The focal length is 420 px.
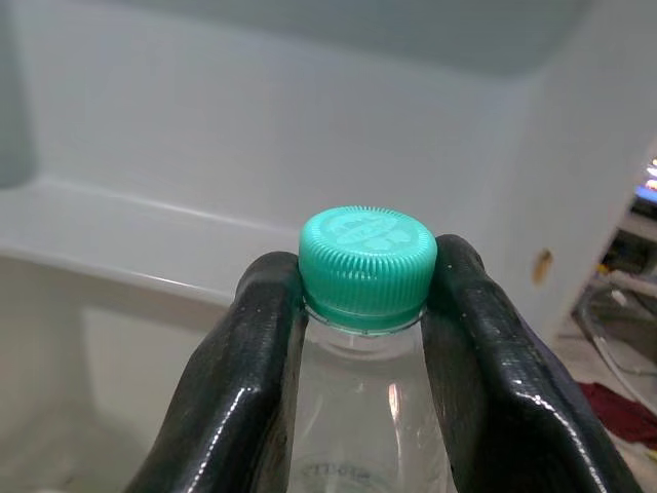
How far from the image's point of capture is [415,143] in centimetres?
20.7

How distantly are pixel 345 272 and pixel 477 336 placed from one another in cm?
2.7

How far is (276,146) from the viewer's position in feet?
0.728

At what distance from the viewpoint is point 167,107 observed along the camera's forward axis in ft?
0.736

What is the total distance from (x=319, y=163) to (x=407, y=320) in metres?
0.148

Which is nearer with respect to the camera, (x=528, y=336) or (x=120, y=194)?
(x=528, y=336)

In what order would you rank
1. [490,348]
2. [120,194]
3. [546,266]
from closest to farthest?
[490,348], [546,266], [120,194]

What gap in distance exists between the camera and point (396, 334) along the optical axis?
0.291 ft

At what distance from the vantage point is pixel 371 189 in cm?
22.1

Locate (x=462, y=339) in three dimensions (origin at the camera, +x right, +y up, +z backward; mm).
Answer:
(23, -16, -69)

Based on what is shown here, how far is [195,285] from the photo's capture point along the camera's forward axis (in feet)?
0.653

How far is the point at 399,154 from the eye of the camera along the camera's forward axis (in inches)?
8.29

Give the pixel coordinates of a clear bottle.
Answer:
(359, 411)

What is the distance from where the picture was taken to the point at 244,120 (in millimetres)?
220

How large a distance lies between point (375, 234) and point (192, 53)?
0.174 m

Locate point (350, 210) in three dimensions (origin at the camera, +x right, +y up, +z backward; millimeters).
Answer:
(6, 8, -100)

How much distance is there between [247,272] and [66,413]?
373mm

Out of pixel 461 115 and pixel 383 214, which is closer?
pixel 383 214
